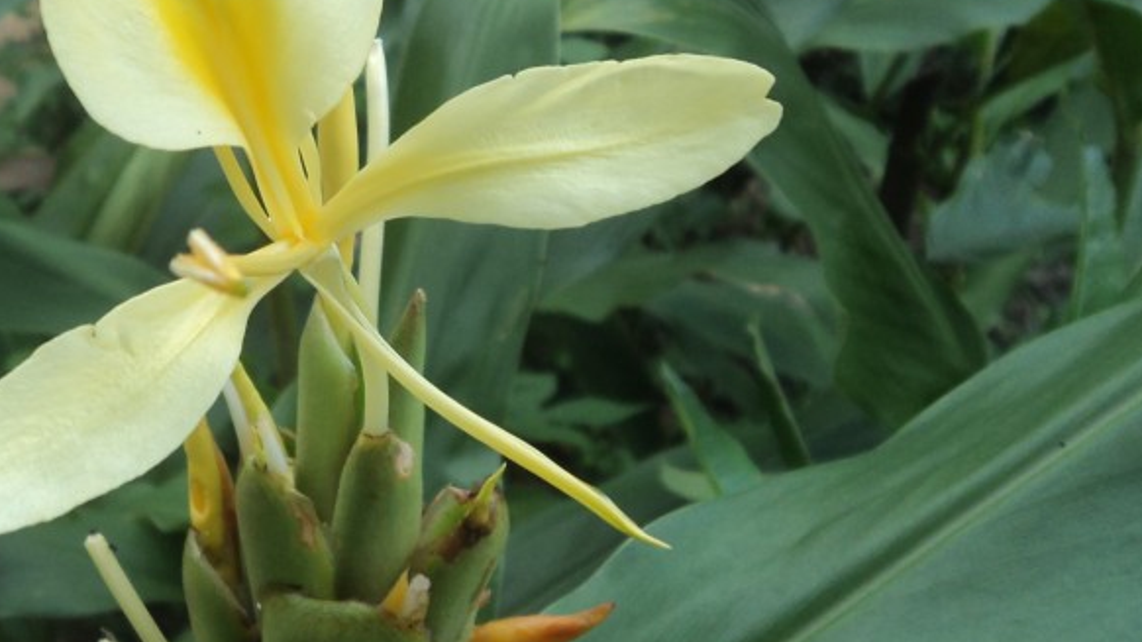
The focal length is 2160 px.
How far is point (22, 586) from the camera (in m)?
0.568
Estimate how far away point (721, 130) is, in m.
0.259
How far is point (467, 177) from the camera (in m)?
0.266
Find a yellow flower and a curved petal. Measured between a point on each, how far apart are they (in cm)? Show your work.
Yellow flower: at (277, 112), depth ≈ 26.7 cm
Curved petal: at (564, 144), depth ≈ 26.3 cm
Gap in the image plane ≈ 3.5 cm
Depth gap = 26.7 − 26.3 = 0.4 cm
Straight-line distance = √(gap in the image plane² + depth gap²) = √(3.5² + 0.4²) = 3.5 cm
